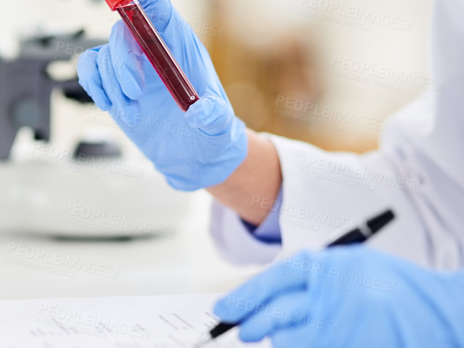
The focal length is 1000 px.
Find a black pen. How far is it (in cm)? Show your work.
Location: (340, 240)
Edges: (195, 344), (392, 211)
Apparent size = √((392 - 195)² + (344 - 211)²) = 238 px
Real size ≈ 15.9 cm
Distance from the camera = focal length × real size / apparent size = 1000 × 15.9 / 238 = 66.8 cm
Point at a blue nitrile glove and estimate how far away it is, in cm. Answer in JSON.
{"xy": [362, 315], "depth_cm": 52.5}
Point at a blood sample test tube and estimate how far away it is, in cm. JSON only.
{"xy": [148, 38], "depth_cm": 62.5}
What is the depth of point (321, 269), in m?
0.537
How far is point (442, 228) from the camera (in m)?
0.782
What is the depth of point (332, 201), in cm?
77.5
